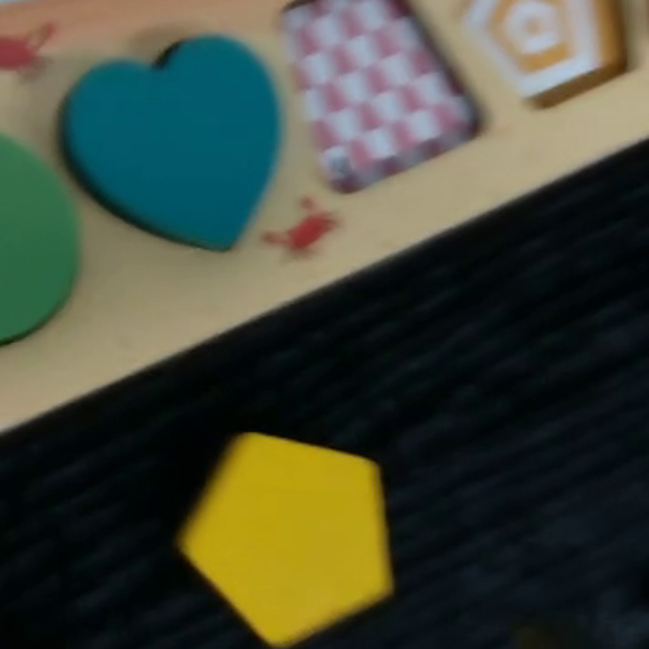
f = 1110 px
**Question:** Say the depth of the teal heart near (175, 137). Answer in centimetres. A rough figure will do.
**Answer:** 19 cm.

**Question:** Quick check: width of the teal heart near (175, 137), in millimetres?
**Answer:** 35 mm.

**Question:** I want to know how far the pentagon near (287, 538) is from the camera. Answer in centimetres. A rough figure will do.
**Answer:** 19 cm.

